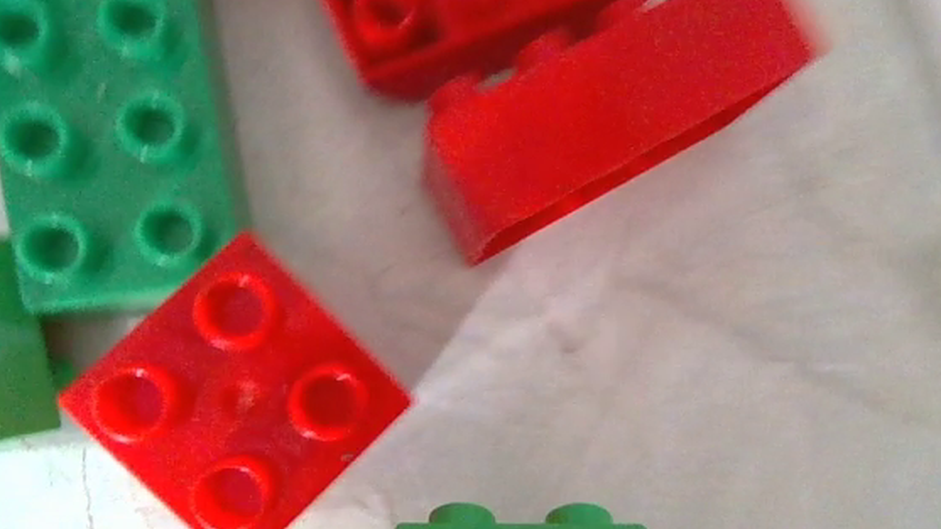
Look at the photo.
[request] Does the red lego at (239, 399) measure under 3 in across? True or false?
[reply] True
[request] To put the long green brick at (17, 396) where the red lego at (239, 399) is, should it go right or left in the photo?
[reply] right
